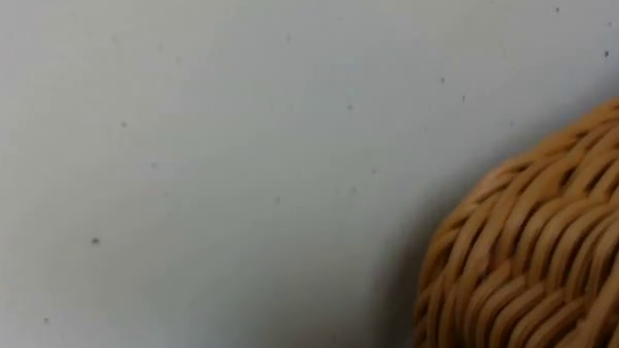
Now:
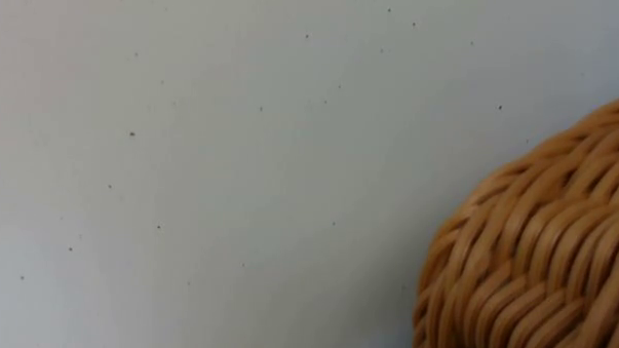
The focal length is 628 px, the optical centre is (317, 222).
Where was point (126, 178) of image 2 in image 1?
[85, 309]
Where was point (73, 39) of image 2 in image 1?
[31, 96]
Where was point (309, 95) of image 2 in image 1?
[346, 187]
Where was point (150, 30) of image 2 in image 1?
[155, 89]
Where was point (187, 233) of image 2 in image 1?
out of view
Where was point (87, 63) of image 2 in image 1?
[49, 134]
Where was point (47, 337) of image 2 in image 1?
out of view
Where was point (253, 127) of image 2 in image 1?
[271, 230]
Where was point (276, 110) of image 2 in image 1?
[304, 206]
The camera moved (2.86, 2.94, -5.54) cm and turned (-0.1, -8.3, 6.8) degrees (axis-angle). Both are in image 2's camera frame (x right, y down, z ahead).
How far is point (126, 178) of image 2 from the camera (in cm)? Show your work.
Match in image 1: (85, 309)
Lens distortion: small
Without the rotation = (85, 309) rotated by (0.1, 8.3, -6.8) degrees = (195, 325)
Disparity in y = 325 - 178 = 147 px
Pixels from centre = 325 - 222 = 103 px
Depth = (focal length × move down - pixels from centre × move ahead) / disparity = (628 × 2.94 - 103 × (-5.54)) / 147 = (1846.32 - (-570.62)) / 147 = 2416.94 / 147 = 16.4 cm
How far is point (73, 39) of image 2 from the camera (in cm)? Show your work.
Match in image 1: (31, 96)
Lens distortion: small
Without the rotation = (31, 96) rotated by (0.1, 8.3, -6.8) degrees = (122, 129)
Disparity in y = 129 - 39 = 90 px
Pixels from centre = 129 - 222 = -93 px
Depth = (focal length × move down - pixels from centre × move ahead) / disparity = (628 × 2.94 - (-93) × (-5.54)) / 90 = (1846.32 - 515.22) / 90 = 1331.1 / 90 = 14.8 cm
